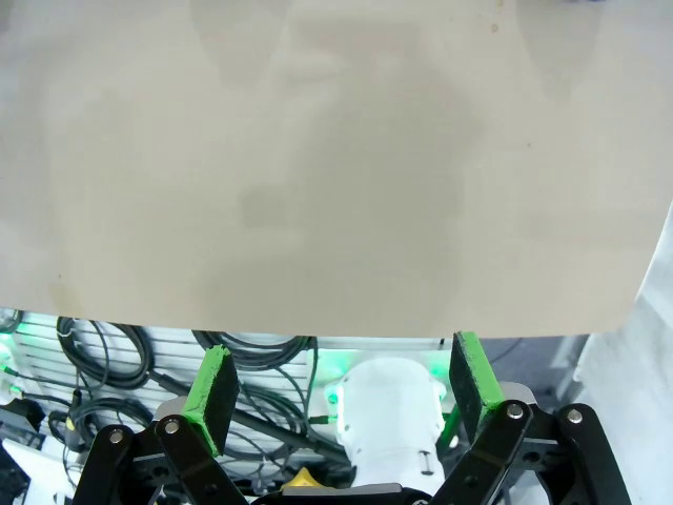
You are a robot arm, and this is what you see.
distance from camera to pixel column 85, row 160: 25.3 cm.
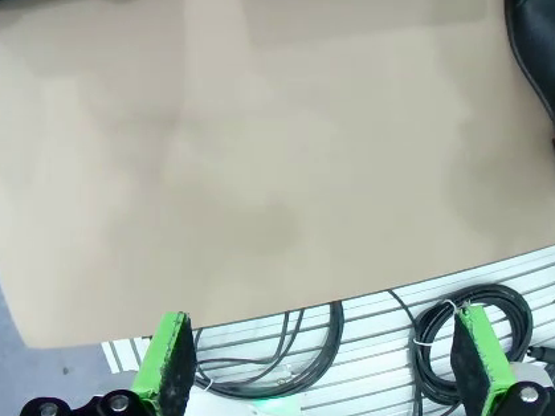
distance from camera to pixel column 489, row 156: 41.0 cm.
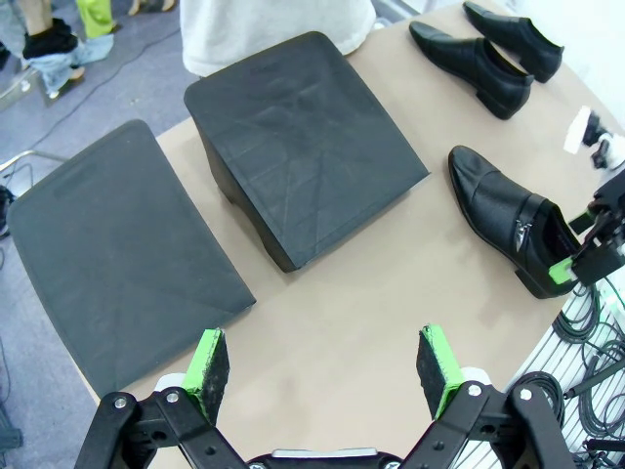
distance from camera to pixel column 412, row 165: 43.1 cm.
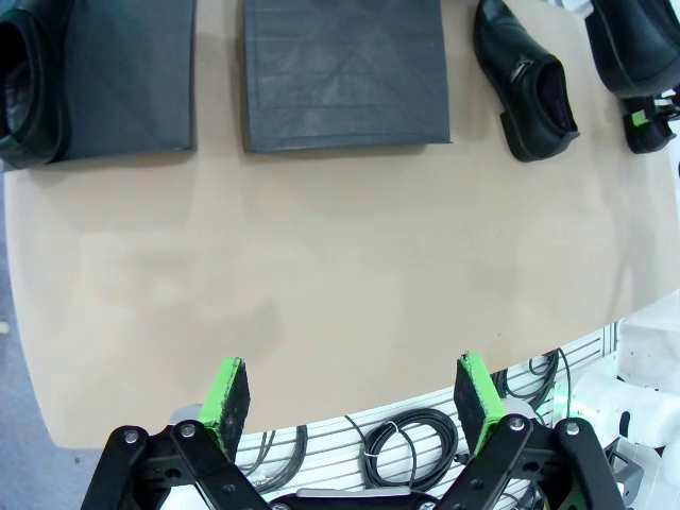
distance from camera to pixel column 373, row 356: 43.8 cm.
